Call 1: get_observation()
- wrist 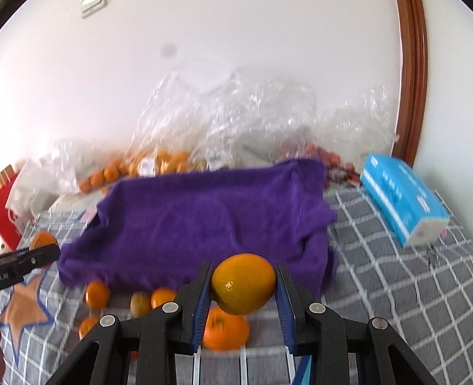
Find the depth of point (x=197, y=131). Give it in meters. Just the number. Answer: 0.431
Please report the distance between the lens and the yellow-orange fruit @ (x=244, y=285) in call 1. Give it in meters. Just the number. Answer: 0.091
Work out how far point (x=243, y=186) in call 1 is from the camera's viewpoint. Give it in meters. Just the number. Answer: 0.357
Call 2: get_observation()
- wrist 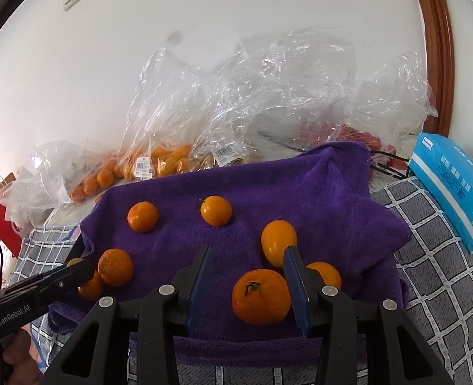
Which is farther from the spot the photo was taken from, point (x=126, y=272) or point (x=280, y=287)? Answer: point (x=126, y=272)
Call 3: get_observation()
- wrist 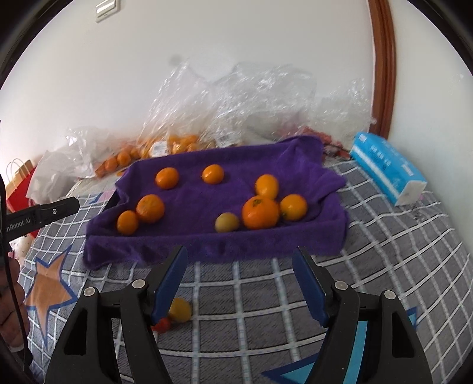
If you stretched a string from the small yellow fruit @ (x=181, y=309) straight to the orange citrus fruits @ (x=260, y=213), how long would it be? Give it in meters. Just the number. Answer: 0.129
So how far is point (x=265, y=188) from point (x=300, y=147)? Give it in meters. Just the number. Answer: 0.136
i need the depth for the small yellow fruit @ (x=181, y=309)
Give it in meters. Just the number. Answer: 0.139
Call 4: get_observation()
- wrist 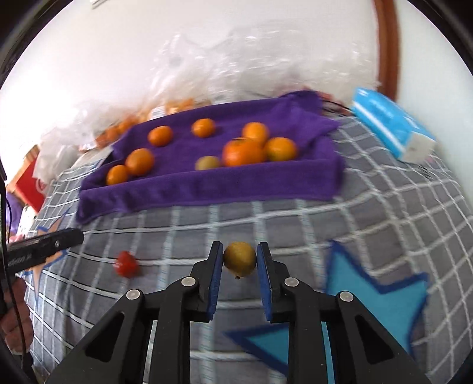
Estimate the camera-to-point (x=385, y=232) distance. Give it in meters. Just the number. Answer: 0.122
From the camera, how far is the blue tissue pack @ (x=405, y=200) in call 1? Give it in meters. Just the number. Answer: 0.214
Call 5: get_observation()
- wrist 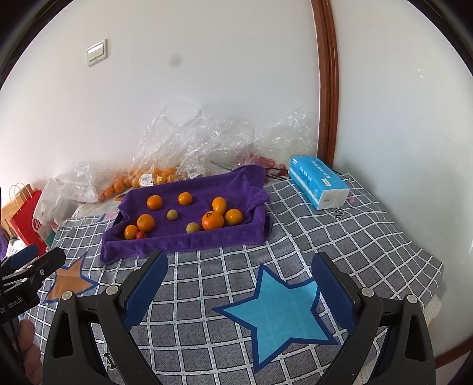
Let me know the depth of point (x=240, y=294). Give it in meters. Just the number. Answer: 0.250
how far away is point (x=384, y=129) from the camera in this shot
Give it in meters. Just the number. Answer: 0.357
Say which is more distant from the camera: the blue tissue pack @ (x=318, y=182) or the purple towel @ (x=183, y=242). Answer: blue tissue pack
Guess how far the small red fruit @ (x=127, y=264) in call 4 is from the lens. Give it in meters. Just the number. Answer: 0.129
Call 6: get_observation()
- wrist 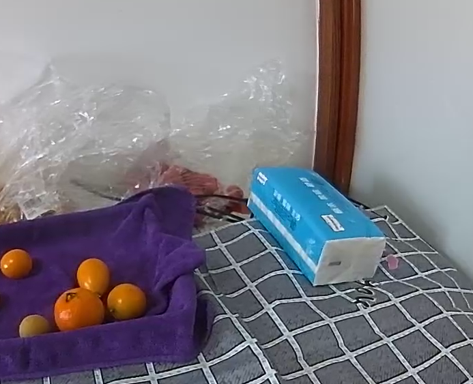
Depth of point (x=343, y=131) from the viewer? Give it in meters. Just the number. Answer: 0.723
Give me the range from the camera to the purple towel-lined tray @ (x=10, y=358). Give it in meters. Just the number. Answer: 0.270
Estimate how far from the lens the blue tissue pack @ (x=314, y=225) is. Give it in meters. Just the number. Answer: 0.407
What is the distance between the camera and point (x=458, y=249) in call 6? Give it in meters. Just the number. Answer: 0.523
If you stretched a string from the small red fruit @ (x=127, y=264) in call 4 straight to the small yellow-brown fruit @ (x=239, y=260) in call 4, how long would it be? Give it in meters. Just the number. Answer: 0.102
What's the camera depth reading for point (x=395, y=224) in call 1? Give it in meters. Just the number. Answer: 0.232
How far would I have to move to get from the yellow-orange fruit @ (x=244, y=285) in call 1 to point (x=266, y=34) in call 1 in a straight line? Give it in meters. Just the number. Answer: 0.488
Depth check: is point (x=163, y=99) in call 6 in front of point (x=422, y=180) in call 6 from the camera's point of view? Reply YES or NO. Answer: YES
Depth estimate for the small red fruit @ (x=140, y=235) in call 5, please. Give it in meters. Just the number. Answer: 0.332
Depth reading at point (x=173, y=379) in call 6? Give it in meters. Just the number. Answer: 0.299
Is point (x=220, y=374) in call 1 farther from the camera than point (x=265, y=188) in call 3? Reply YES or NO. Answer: NO
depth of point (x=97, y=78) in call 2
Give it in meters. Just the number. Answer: 0.341
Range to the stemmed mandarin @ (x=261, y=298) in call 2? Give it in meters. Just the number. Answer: 0.119
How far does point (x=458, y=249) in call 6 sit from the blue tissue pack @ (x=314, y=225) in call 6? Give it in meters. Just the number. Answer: 0.264
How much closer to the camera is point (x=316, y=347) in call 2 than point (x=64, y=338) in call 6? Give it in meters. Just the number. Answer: 0.197
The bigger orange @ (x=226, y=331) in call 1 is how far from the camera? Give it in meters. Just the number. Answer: 0.144
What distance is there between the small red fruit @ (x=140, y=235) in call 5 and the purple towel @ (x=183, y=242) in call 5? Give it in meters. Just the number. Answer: 0.106
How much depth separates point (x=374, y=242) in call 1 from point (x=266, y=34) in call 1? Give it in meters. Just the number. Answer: 0.145
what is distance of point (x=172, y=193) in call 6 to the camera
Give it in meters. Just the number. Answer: 0.500
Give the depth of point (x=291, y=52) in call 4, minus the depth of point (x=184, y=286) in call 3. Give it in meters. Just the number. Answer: 0.099
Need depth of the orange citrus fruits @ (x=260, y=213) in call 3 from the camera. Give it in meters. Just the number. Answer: 0.199
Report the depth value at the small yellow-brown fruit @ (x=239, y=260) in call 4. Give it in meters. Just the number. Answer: 0.103
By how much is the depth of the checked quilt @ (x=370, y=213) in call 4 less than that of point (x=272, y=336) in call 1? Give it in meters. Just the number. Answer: 0.022
